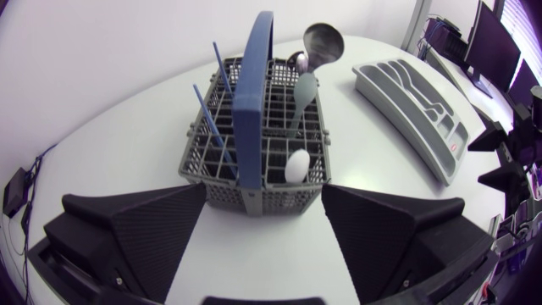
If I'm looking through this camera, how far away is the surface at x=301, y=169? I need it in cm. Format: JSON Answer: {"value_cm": 15.5}
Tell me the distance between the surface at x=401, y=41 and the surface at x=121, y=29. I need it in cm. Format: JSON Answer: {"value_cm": 164.6}
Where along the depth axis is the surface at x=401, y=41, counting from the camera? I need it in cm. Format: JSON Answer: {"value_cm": 104.4}
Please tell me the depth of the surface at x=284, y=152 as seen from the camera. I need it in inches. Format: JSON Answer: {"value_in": 7.5}
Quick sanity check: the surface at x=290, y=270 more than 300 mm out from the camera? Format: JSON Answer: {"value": false}
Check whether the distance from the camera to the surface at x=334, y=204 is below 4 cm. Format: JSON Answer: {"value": false}
